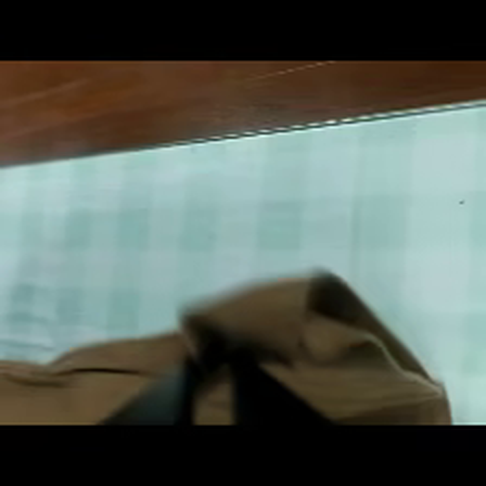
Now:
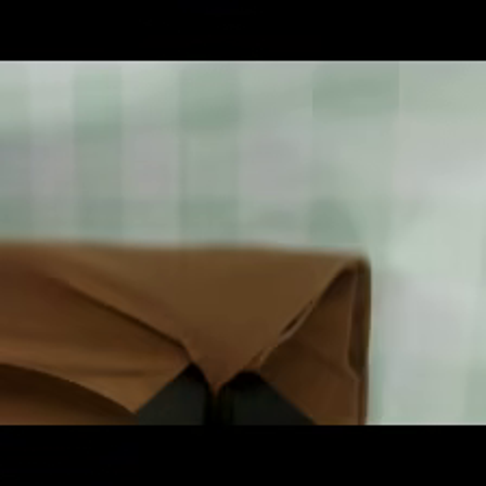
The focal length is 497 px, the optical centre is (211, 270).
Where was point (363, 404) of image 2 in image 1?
out of view
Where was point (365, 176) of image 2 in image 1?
out of view
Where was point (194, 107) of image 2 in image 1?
[363, 223]
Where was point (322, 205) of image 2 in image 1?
[473, 304]
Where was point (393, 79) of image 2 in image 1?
out of view
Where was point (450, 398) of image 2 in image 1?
out of view
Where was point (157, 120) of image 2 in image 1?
[329, 230]
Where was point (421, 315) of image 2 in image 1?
out of view
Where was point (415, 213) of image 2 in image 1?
out of view
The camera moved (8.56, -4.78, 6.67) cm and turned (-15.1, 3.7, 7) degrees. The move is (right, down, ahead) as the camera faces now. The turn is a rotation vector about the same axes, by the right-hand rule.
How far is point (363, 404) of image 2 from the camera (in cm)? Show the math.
Match in image 1: out of view, so can't triangulate
Depth ≈ 25.4 cm
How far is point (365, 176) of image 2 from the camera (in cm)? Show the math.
Match in image 1: out of view, so can't triangulate
Depth ≈ 23.9 cm
